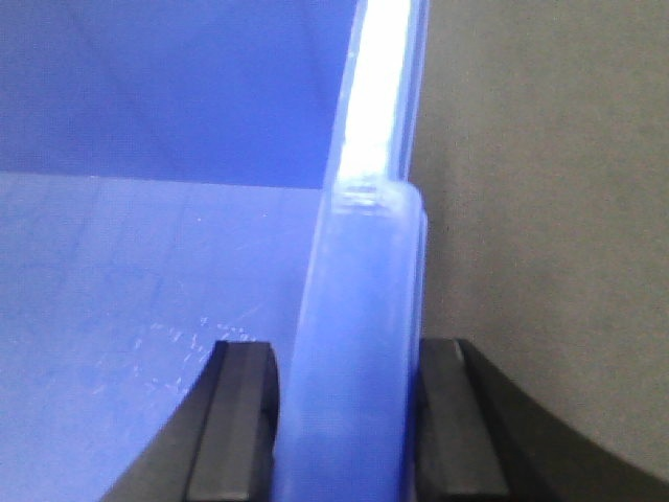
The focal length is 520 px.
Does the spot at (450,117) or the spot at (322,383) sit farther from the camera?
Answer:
spot at (450,117)
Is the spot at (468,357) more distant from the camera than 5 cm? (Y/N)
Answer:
Y
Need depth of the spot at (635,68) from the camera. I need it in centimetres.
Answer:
59.4
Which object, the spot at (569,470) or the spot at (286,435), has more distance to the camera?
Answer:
spot at (286,435)
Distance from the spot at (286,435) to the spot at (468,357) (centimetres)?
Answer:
3.8
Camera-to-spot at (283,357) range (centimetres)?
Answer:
27.2
